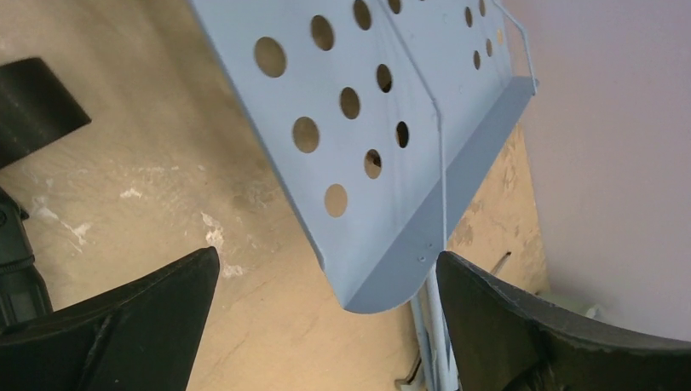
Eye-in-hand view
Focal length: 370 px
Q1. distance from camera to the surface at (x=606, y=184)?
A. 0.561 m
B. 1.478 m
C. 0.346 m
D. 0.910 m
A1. A

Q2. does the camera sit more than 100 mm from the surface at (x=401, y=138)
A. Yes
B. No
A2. A

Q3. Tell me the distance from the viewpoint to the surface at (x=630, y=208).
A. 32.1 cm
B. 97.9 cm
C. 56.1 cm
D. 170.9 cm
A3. C

